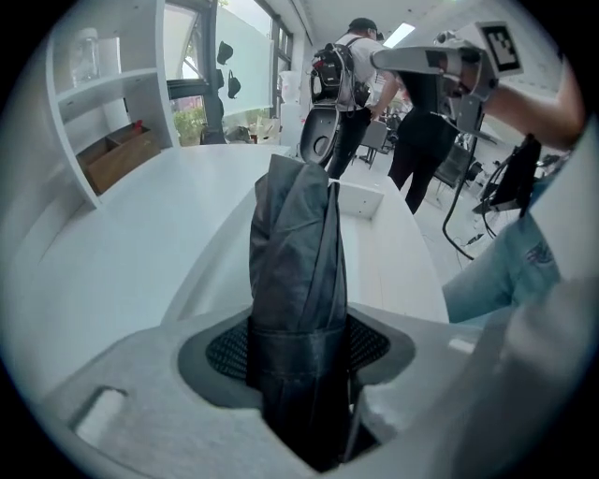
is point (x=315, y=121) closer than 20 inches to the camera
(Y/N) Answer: N.
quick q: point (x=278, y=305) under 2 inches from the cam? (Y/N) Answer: N.
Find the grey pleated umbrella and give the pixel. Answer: (x=297, y=270)
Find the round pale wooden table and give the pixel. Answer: No round pale wooden table visible.
